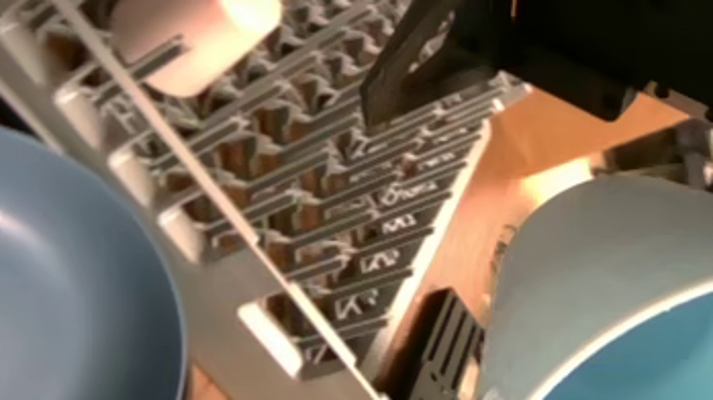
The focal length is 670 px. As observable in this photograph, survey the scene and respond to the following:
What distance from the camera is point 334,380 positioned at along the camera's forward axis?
408mm

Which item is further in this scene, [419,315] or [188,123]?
[419,315]

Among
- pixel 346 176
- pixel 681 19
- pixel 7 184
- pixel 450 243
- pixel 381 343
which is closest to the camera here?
pixel 681 19

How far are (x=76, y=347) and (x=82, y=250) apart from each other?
5.2 cm

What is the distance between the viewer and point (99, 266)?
1.261 ft

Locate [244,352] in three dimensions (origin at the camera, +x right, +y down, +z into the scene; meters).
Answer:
(-0.067, 0.093, 0.421)

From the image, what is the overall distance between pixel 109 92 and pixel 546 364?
327 mm

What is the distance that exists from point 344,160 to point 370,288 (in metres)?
0.131

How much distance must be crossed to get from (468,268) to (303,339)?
366 millimetres

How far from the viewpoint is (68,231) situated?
0.378m

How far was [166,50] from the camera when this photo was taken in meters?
0.398

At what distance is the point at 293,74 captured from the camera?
571 mm

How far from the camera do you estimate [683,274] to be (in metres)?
0.074

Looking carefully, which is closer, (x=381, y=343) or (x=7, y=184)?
(x=7, y=184)

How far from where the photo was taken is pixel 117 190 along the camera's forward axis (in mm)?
382

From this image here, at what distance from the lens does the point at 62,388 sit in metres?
0.369

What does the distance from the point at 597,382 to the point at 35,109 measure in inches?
12.66

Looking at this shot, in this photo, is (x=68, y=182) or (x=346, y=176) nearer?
(x=68, y=182)

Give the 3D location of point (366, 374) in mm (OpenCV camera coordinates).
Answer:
(9, 135, 518)

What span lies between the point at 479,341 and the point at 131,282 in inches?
15.22

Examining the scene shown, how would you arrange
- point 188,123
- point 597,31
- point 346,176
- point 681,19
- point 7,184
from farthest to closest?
point 346,176 > point 188,123 > point 7,184 > point 597,31 > point 681,19

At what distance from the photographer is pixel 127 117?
36.2 centimetres

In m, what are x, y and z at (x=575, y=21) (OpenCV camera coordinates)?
(0.077, -0.063, 0.225)
